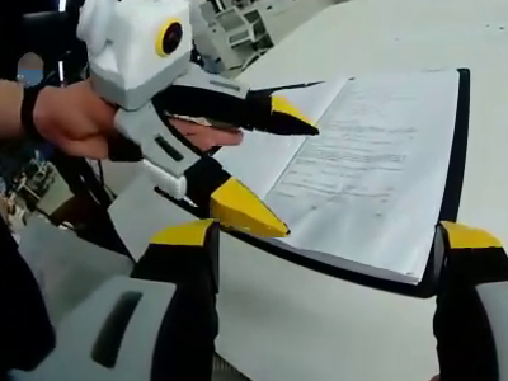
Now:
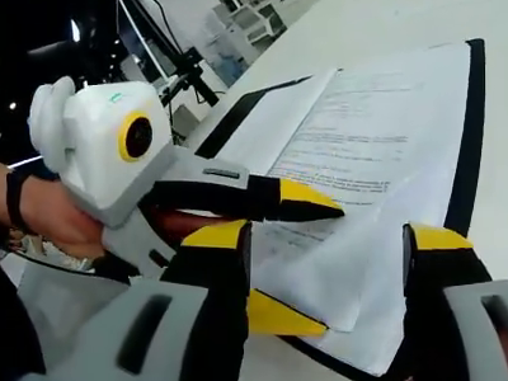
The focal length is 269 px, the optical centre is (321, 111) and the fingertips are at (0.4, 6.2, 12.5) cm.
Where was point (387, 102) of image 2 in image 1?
[387, 114]
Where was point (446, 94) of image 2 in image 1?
[438, 114]
